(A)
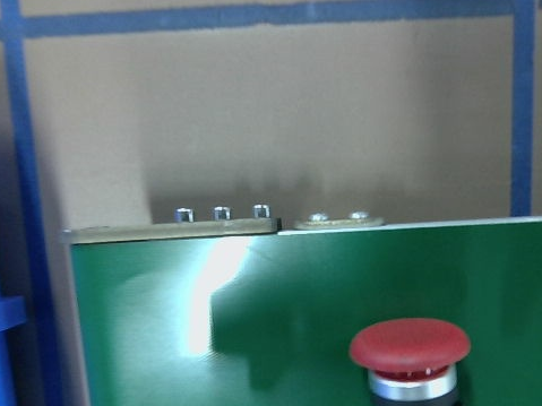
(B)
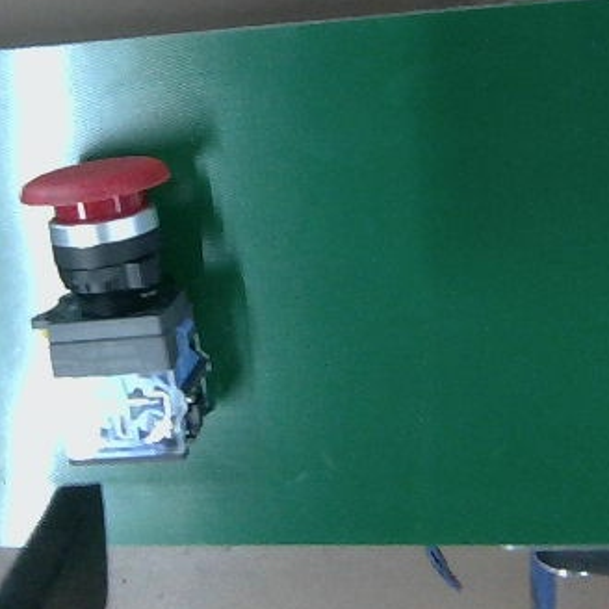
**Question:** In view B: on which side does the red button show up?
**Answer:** left

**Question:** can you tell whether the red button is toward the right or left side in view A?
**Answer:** right

